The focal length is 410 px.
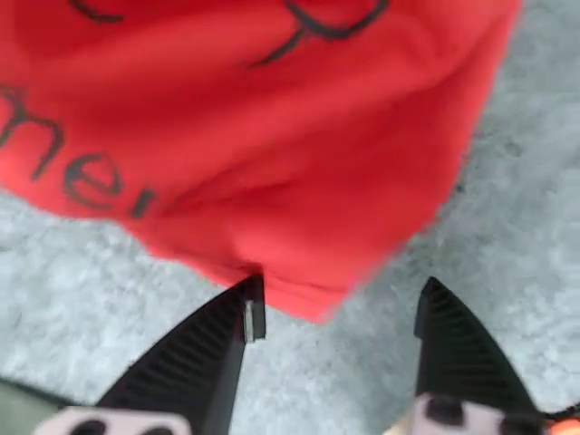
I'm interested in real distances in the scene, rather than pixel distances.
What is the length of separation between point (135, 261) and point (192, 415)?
0.065 m

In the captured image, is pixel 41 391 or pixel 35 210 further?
pixel 41 391

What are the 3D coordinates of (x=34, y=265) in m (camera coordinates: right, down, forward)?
(-0.080, 0.015, 0.129)

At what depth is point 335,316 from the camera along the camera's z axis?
152 mm

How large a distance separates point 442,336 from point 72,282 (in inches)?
4.46

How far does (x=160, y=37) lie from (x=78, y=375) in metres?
0.128

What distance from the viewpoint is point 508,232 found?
14.0 centimetres

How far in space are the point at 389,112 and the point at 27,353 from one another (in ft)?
0.488

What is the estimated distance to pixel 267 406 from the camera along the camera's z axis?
175 millimetres

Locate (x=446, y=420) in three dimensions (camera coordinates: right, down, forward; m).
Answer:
(0.028, 0.035, 0.072)

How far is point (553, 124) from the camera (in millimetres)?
121

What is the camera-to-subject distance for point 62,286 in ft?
0.440

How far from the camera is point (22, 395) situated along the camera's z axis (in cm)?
15.4

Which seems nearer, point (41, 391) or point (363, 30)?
point (363, 30)

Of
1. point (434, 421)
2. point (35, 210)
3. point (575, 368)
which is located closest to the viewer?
point (434, 421)

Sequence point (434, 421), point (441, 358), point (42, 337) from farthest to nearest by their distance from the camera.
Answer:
point (42, 337) > point (441, 358) > point (434, 421)

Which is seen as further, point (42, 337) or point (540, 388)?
point (540, 388)

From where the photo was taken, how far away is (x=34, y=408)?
159mm

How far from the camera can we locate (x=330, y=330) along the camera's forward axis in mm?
156

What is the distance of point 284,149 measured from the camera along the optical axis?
118 mm

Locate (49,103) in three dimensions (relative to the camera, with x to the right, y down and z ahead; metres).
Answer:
(-0.057, -0.028, 0.099)

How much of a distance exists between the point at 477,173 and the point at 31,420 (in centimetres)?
18.8

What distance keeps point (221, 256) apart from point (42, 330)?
0.232 ft
